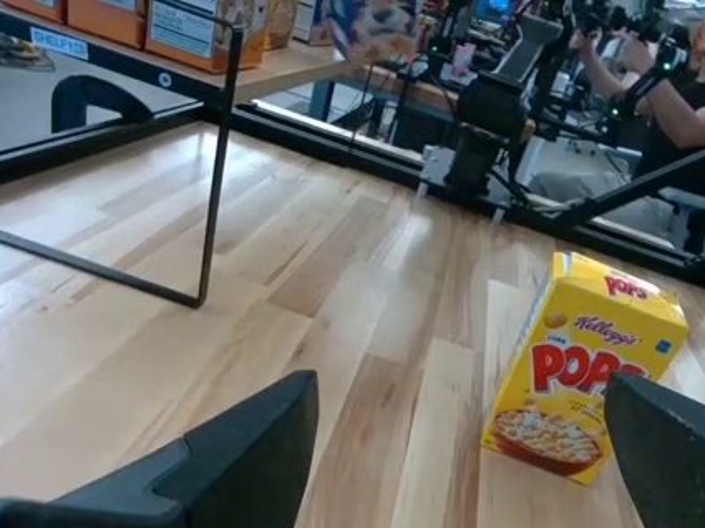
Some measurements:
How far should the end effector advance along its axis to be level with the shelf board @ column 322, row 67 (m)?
approximately 0.415 m
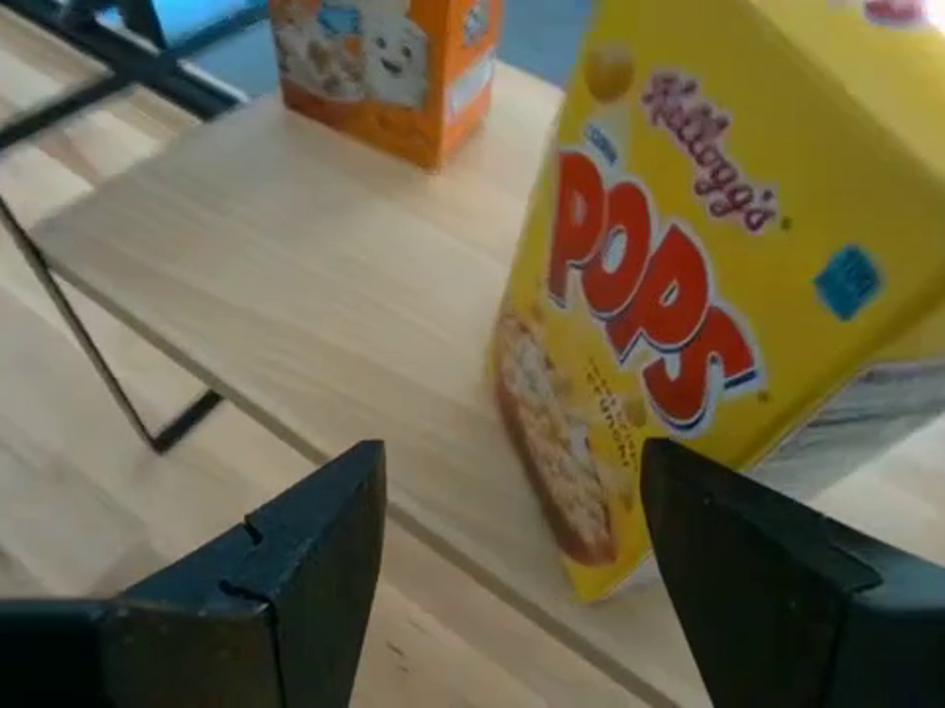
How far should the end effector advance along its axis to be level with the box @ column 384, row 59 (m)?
approximately 0.137 m
